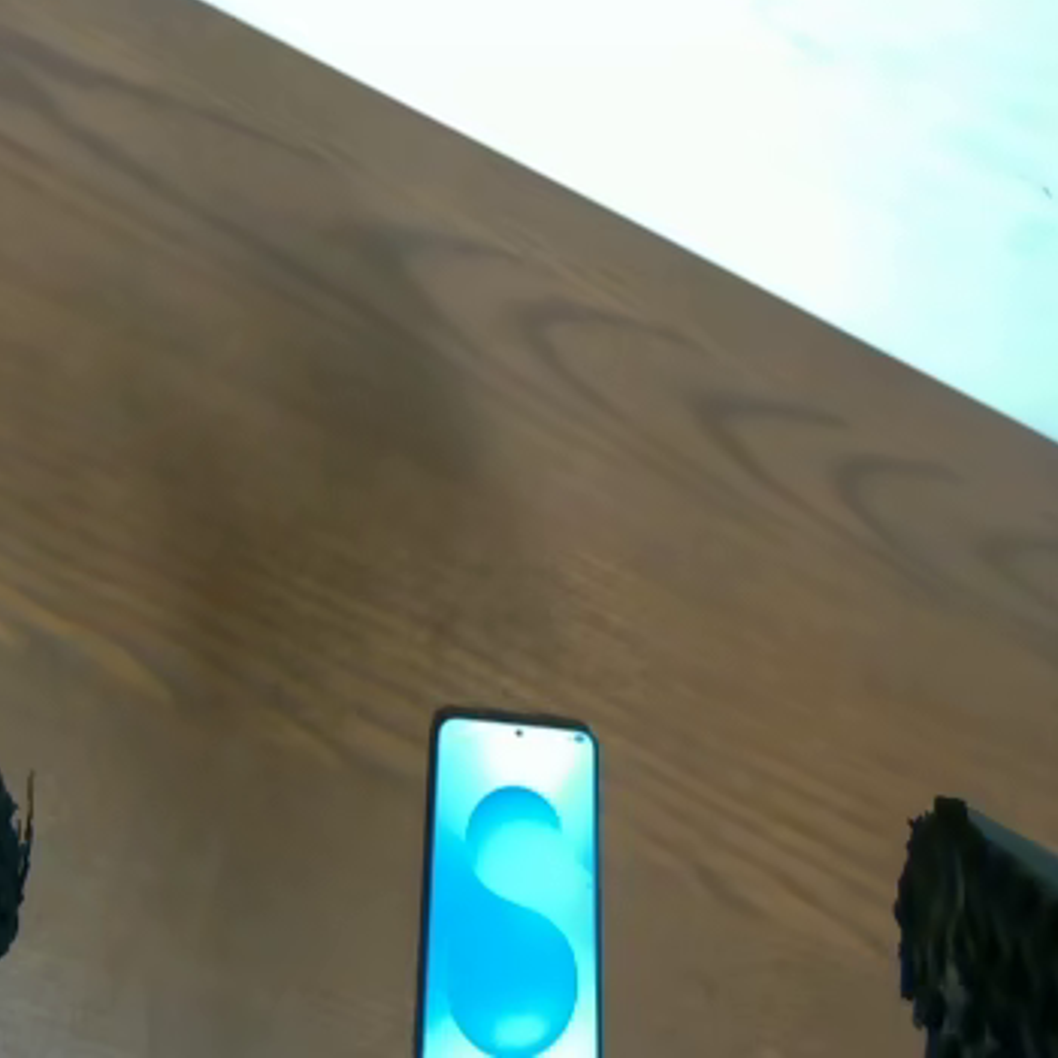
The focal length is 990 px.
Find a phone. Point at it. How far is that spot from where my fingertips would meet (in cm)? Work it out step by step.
Where the fingertips would meet: at (451, 862), depth ≈ 9.5 cm
Phone: at (509, 887), depth ≈ 39.8 cm
Ahead = object depth − fingertip depth = 39.8 − 9.5 = 30.3 cm
Right of the fingertips ≈ 2.0 cm
Down from the fingertips ≈ 11.7 cm
Distance = √(ahead² + right² + down²) = √(30.3² + 2.0² + 11.7²) = 32.5 cm
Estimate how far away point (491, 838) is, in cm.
40.3
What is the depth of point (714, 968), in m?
0.423
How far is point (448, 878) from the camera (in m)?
0.392
